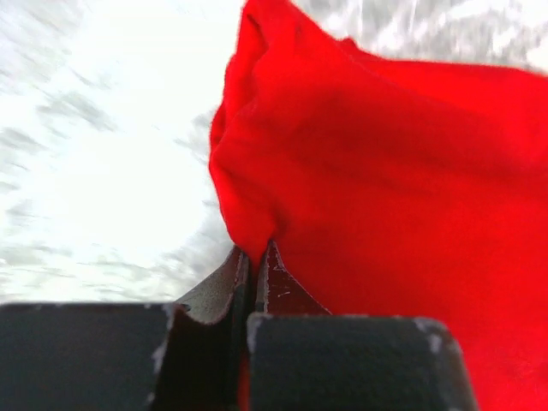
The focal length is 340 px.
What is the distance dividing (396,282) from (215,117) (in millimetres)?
121

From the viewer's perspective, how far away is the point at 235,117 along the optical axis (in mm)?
141

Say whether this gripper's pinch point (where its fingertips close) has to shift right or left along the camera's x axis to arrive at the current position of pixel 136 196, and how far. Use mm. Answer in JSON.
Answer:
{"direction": "left", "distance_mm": 59}

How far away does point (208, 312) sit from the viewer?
7.1cm

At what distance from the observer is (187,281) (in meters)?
0.172

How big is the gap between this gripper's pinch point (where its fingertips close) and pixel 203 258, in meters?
0.036

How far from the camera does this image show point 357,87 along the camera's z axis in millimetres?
135

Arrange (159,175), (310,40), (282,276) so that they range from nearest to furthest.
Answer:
1. (282,276)
2. (310,40)
3. (159,175)

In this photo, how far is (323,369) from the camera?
0.030m

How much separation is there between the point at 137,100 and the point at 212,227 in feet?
0.220

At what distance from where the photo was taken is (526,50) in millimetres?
153

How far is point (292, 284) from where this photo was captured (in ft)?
0.307

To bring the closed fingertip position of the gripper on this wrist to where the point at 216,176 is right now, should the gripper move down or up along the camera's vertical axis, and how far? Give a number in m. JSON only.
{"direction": "up", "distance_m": 0.031}

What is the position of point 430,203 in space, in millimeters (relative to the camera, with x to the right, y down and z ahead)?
(76, -2, 161)

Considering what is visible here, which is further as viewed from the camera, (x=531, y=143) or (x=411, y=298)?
(x=411, y=298)

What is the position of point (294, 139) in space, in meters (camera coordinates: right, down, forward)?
(0.009, -0.029, 0.146)

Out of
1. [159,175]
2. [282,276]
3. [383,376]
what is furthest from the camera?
[159,175]

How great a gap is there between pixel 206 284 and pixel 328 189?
8.1cm

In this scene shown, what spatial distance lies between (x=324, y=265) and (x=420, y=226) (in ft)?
0.167

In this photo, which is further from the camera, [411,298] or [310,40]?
[411,298]

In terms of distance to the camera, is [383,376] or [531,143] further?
[531,143]

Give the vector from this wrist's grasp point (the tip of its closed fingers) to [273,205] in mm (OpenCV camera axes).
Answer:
(6, -18, 1)

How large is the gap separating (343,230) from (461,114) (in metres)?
0.072

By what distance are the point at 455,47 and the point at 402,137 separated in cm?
5.0

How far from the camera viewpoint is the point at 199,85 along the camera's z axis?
0.483 ft

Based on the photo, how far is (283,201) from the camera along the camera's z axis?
15.0 cm

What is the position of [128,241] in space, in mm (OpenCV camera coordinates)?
(-71, 17, 164)
